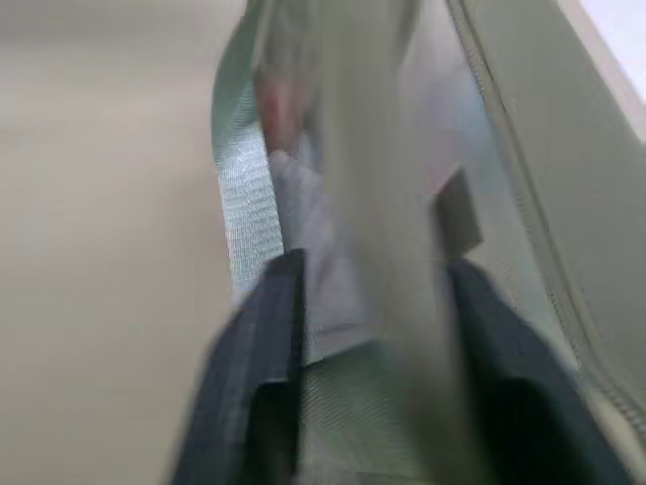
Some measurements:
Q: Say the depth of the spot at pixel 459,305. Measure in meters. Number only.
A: 0.068
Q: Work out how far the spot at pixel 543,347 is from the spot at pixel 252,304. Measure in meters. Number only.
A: 0.049
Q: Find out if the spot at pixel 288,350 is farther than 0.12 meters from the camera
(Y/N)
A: N
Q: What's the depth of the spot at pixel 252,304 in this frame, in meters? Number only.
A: 0.072
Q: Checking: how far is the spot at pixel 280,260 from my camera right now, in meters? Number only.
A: 0.079
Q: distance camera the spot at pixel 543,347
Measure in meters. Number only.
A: 0.063
